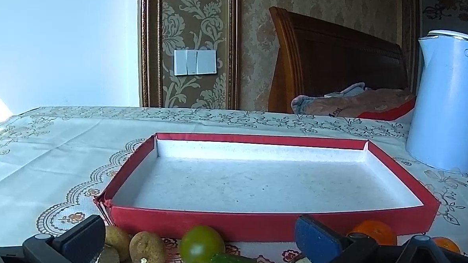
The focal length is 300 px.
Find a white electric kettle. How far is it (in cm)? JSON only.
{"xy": [448, 124], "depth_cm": 35.7}
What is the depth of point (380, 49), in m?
1.860
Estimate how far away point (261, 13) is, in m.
1.218
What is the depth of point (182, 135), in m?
0.409
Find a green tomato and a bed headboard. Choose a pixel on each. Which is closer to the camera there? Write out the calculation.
Green tomato: at (200, 242), depth ≈ 20.4 cm
Bed headboard: at (323, 57), depth ≈ 137.5 cm
Depths: 20.4 < 137.5
Closer: green tomato
